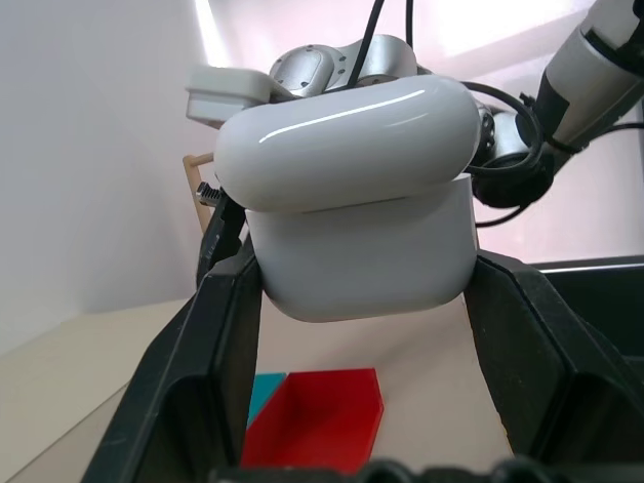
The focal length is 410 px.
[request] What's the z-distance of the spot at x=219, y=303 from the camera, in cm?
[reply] 7.1
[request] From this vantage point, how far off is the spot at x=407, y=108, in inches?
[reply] 2.7
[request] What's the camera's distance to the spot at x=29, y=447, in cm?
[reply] 37.1
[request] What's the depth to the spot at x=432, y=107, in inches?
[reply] 2.7
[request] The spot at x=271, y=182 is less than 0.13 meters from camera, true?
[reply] Yes
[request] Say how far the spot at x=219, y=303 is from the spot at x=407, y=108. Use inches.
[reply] 1.9
